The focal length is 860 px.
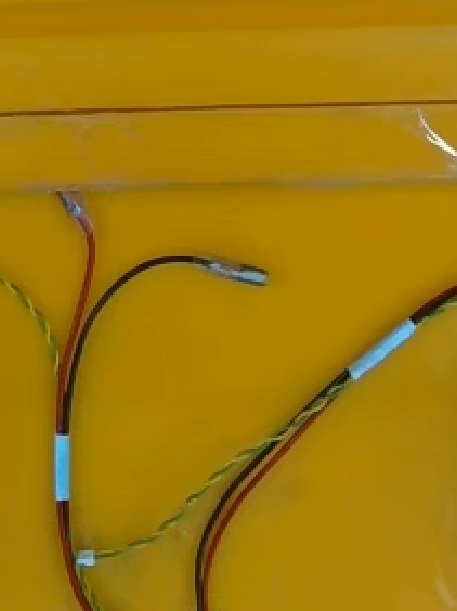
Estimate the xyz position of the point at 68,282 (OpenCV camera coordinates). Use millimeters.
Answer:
(-47, -7, 248)

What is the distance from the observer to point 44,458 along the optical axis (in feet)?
0.877

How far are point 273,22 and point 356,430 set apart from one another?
0.135 meters

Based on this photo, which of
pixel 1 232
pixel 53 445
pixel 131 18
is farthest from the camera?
pixel 53 445

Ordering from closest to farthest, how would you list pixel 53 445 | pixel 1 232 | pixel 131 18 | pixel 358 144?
1. pixel 358 144
2. pixel 131 18
3. pixel 1 232
4. pixel 53 445

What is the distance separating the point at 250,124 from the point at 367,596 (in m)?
0.184

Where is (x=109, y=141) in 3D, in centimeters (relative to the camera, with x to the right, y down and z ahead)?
(-2.4, -3.3, 17.0)

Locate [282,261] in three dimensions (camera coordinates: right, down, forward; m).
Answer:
(0.015, -0.013, 0.249)

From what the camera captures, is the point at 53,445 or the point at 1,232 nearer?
the point at 1,232

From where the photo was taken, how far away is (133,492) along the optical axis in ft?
0.896

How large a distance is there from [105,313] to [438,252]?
0.099 meters

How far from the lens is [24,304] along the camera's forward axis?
24.9cm

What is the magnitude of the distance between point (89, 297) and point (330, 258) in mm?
71

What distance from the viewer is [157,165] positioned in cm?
17.3

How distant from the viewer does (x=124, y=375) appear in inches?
10.19

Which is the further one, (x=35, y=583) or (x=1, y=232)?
(x=35, y=583)

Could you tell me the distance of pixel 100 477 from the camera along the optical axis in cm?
27.1

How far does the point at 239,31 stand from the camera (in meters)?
0.166

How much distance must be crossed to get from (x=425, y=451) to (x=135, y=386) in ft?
0.304

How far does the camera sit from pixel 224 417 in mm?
266

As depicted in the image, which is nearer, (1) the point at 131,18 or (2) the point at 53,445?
(1) the point at 131,18

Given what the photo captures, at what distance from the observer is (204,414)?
265 mm
